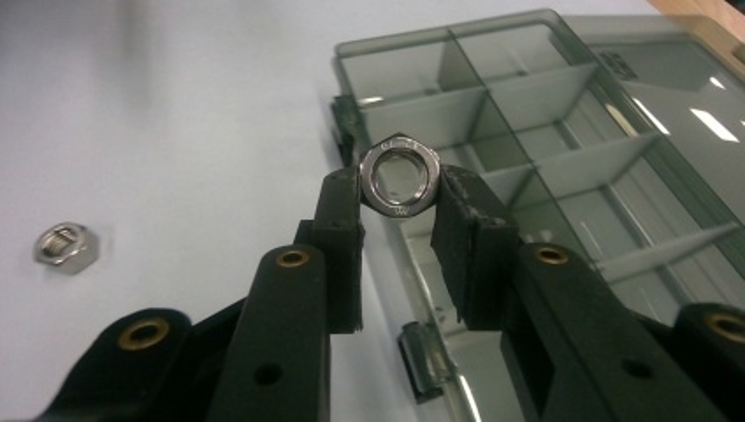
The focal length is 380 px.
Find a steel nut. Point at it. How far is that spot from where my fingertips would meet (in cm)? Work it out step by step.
Where the fingertips would meet: at (402, 233), depth ≈ 11.2 cm
Steel nut: at (65, 250), depth ≈ 16.9 cm
Forward = object depth - fingertip depth = 16.9 - 11.2 = 5.7 cm
Right of the fingertips ≈ -14.6 cm
Down from the fingertips ≈ 1.1 cm
Total distance = sqrt(forward^2 + right^2 + down^2) = sqrt(5.7^2 + (-14.6)^2 + 1.1^2) = 15.7 cm
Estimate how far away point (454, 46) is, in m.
0.204
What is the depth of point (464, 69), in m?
0.199
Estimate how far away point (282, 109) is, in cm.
23.2
